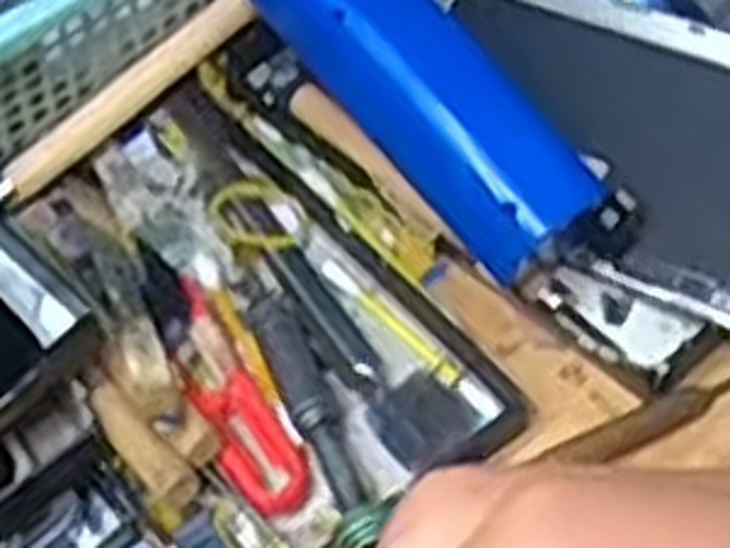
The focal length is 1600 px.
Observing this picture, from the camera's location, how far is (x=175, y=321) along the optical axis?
453 millimetres

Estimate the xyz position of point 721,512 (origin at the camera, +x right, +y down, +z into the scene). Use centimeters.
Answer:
(4.2, 2.8, 18.8)

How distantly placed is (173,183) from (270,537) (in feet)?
0.423

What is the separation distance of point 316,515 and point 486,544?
0.751 ft

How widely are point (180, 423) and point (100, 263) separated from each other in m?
0.070

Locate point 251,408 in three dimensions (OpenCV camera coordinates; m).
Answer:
(-0.031, 0.036, 0.429)

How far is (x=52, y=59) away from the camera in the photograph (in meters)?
0.473

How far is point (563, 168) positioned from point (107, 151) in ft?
0.498

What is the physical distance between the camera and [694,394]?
1.402 feet

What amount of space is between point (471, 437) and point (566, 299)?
0.053m

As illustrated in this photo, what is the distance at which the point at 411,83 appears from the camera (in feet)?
1.408

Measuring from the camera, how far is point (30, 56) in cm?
46.9

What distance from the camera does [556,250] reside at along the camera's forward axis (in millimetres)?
454

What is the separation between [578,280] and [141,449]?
13.3cm

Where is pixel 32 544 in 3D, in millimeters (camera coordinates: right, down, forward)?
(-87, 71, 416)

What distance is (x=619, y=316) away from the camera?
44.8cm

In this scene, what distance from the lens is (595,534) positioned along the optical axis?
0.605ft

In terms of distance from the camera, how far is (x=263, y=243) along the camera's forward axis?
0.462m
